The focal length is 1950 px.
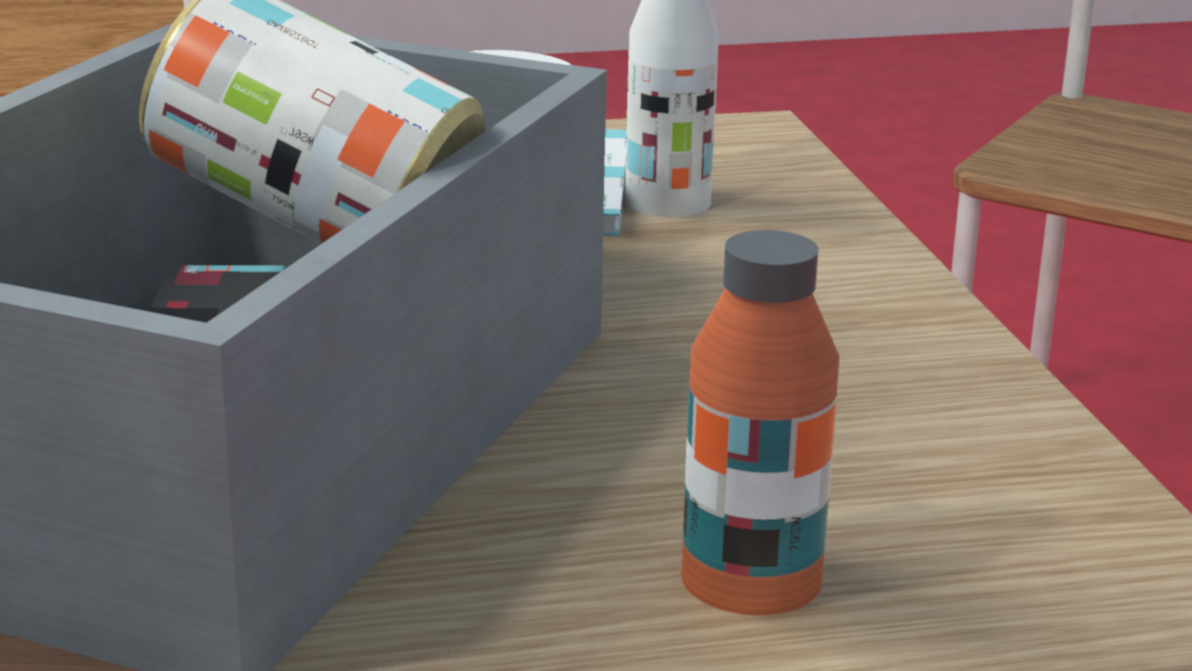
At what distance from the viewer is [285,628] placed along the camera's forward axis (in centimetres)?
62.3

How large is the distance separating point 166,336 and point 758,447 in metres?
0.19

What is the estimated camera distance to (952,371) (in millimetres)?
832

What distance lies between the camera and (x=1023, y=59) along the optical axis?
178.38 inches

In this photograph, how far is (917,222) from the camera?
3.55 m

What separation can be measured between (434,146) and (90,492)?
0.18 m

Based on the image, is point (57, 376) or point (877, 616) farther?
point (877, 616)

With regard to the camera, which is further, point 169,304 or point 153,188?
point 153,188

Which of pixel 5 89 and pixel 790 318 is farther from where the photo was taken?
pixel 5 89

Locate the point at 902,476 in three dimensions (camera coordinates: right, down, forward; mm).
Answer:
(117, 54, 745)

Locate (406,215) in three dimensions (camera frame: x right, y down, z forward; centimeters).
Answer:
(-6.4, -4.0, 65.4)

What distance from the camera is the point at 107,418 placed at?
1.907 feet

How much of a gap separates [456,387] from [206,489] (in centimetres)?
15.8

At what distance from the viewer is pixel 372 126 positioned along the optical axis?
2.262 ft

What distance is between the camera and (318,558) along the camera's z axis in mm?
637

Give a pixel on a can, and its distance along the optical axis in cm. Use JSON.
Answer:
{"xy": [295, 114], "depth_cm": 69.3}

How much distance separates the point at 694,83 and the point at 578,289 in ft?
0.61

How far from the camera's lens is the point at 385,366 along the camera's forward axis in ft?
2.16
